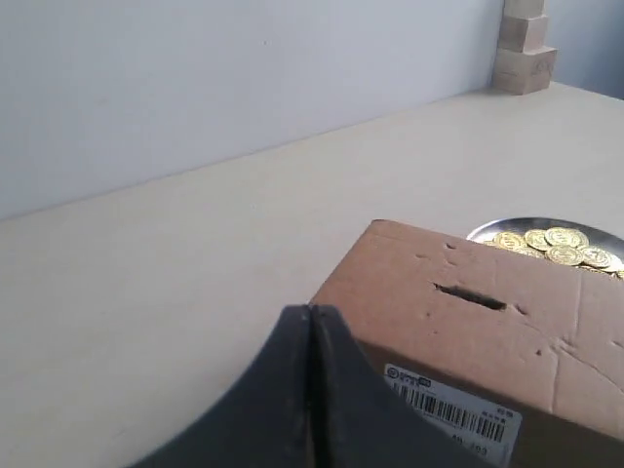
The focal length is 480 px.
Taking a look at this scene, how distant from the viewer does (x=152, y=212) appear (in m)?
0.626

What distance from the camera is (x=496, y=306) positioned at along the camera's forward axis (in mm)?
309

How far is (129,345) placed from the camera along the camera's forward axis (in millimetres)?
432

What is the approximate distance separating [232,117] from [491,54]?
0.559m

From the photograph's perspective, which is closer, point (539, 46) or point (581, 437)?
point (581, 437)

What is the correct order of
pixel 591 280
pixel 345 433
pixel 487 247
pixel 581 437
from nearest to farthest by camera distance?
pixel 345 433
pixel 581 437
pixel 591 280
pixel 487 247

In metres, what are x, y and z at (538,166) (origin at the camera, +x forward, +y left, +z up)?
(0.698, -0.330, 0.066)

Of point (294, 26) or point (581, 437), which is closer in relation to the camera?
point (581, 437)

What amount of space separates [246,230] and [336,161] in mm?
218

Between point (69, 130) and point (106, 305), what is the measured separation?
26.1cm

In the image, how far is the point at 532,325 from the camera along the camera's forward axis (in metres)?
0.294

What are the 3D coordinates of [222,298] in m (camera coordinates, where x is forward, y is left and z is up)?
(0.479, 0.087, -0.086)

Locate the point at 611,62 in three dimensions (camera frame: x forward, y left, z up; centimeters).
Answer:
(124.7, -77.5, 38.4)

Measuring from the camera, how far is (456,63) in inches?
36.25

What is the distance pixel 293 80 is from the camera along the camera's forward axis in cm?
75.1

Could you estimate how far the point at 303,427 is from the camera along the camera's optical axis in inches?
2.75

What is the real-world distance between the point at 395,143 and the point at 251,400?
2.403 feet

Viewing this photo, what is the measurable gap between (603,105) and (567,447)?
0.831 m

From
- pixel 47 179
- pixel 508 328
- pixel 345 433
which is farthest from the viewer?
pixel 47 179

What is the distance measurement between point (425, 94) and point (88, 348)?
726 millimetres

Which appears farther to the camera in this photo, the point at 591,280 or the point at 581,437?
the point at 591,280

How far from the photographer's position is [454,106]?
35.82 inches

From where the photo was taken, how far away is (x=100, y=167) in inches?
25.88
